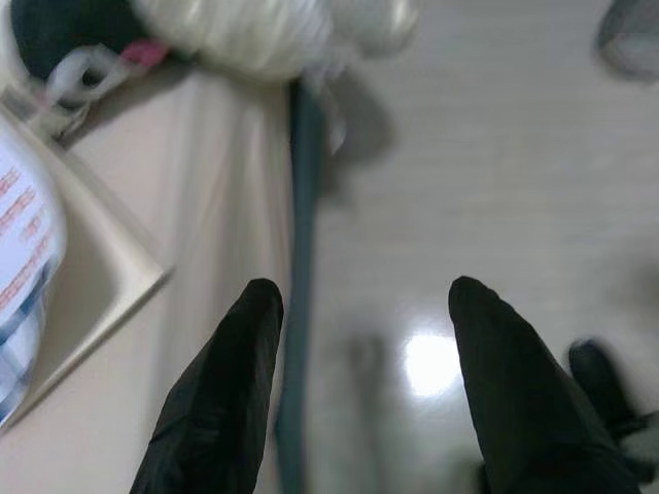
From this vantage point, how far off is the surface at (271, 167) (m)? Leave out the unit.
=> 0.363
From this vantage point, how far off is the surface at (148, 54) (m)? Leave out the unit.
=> 0.246
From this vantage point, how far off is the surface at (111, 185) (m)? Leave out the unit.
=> 0.307
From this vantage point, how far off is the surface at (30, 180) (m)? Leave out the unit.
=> 0.259
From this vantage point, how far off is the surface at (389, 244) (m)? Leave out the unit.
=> 0.789
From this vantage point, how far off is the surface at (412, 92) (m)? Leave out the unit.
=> 0.840
